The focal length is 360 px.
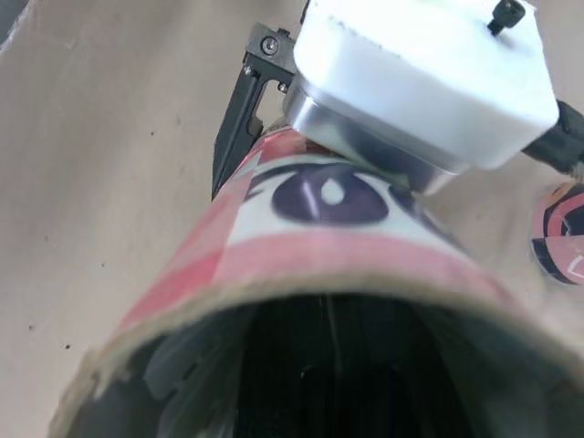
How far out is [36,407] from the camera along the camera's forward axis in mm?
163

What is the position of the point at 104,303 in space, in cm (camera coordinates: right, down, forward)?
(-9.1, 4.1, 17.3)

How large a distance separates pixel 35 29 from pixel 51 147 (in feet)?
0.181

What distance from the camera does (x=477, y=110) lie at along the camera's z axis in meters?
0.063

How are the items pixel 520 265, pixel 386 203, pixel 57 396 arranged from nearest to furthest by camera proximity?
pixel 386 203
pixel 57 396
pixel 520 265

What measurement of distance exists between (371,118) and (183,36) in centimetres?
16.6

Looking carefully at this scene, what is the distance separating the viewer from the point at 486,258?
0.232 metres

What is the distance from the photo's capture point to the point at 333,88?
6.5 centimetres

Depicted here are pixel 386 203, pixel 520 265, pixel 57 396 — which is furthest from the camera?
pixel 520 265

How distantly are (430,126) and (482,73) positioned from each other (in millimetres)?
12

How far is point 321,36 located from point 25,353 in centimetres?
18.9

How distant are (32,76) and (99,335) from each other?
0.129 metres

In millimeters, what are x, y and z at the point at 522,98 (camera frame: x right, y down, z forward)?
(41, -22, 63)

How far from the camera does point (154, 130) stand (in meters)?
0.185

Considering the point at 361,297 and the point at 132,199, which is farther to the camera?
the point at 132,199

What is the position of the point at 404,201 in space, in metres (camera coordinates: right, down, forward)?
(0.020, -0.003, 0.064)

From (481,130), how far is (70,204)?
17.9cm

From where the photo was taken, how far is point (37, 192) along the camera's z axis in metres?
0.169

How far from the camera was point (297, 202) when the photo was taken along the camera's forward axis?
0.056 m

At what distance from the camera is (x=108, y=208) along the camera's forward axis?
177 millimetres

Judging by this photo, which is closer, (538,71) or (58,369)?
(538,71)

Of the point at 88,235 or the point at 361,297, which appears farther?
the point at 88,235

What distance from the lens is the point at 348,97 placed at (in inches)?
2.58
